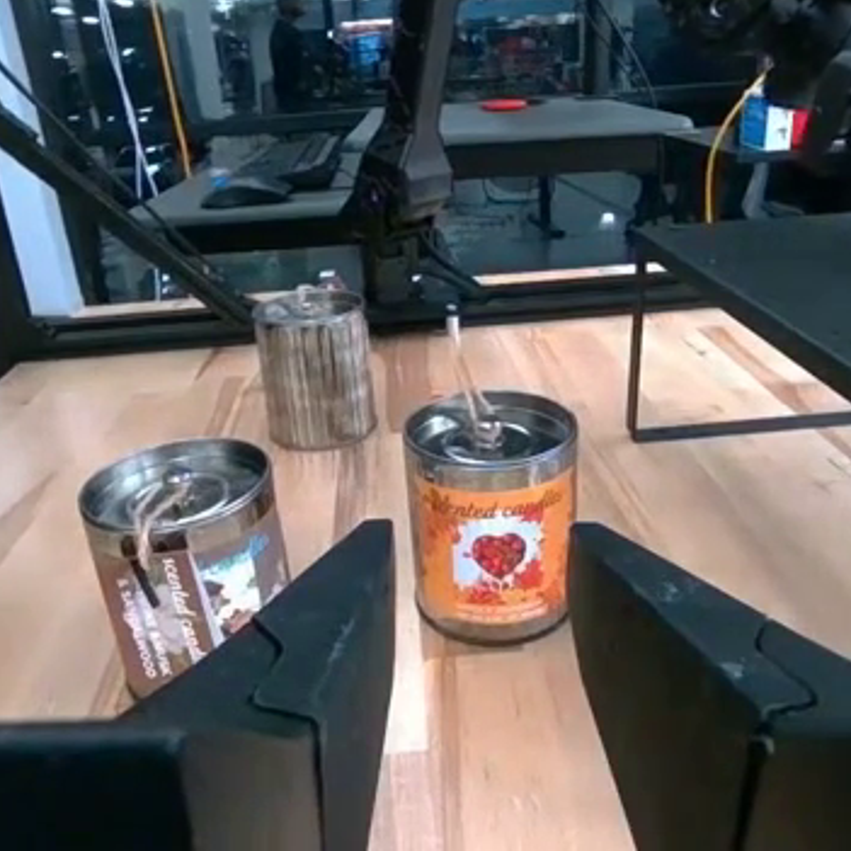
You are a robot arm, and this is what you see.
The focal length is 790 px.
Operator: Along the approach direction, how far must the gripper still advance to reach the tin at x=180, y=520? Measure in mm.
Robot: Approx. 162 mm
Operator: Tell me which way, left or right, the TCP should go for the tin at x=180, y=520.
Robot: Left
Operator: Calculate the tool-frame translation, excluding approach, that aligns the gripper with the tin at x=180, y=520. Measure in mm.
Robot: Left by 95 mm and down by 81 mm
